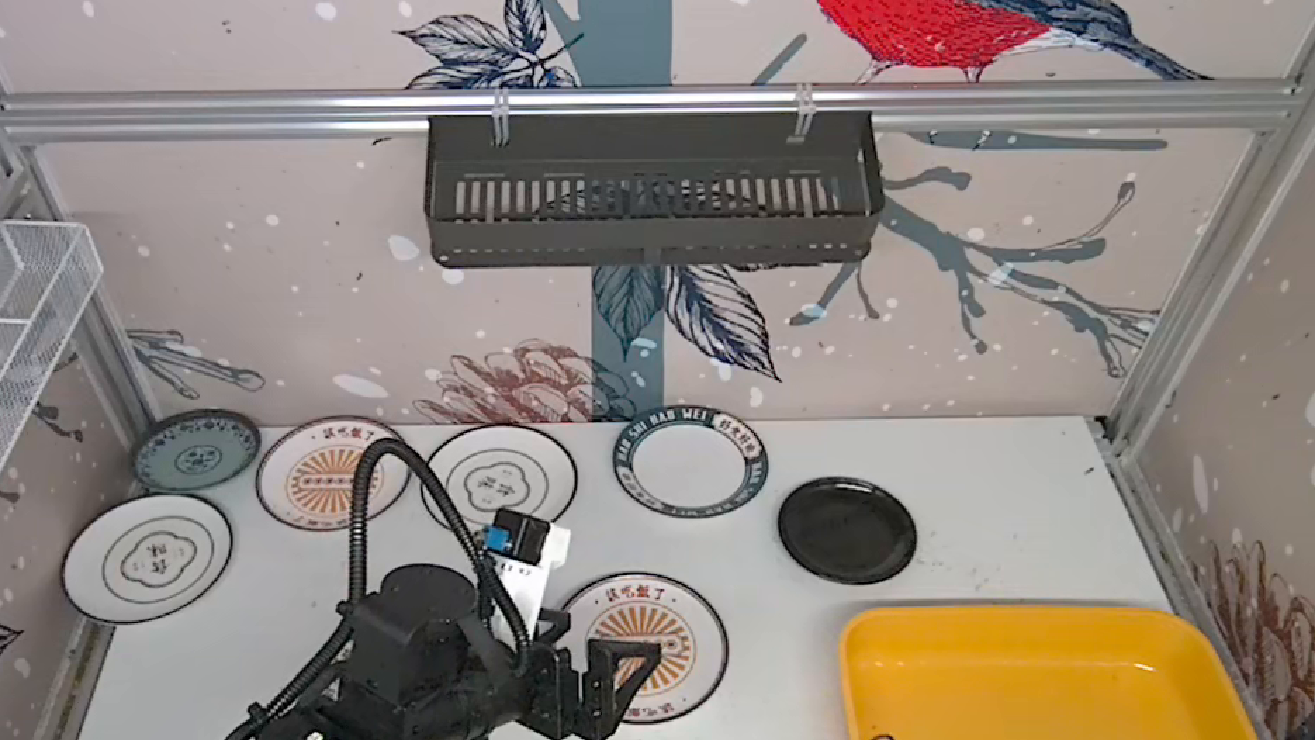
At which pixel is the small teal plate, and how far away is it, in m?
(191, 449), 1.214 m
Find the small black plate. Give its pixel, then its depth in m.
(847, 531), 1.124 m
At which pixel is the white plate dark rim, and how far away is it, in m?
(146, 556), 1.112 m
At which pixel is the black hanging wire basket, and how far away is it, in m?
(567, 189), 1.076 m
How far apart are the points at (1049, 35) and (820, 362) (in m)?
0.40
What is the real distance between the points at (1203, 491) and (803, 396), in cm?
44.5
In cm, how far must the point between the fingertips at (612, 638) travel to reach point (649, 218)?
50.3
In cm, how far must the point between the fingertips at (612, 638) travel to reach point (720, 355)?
53.6
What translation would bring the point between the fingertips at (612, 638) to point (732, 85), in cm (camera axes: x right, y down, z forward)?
11.7, -49.4, 19.1
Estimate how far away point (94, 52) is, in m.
0.91
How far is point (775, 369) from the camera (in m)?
1.22
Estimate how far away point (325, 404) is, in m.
1.25
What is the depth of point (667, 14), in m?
0.91
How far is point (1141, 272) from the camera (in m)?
1.10
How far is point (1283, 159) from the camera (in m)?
0.97
